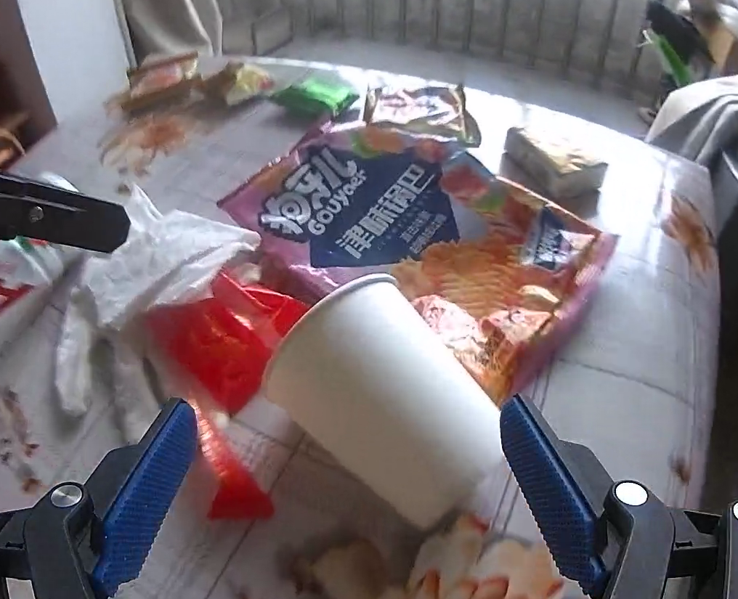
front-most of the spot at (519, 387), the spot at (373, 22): spot at (519, 387)
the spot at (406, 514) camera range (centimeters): 13.9
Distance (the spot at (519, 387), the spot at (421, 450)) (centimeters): 6.9
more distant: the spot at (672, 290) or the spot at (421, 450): spot at (672, 290)
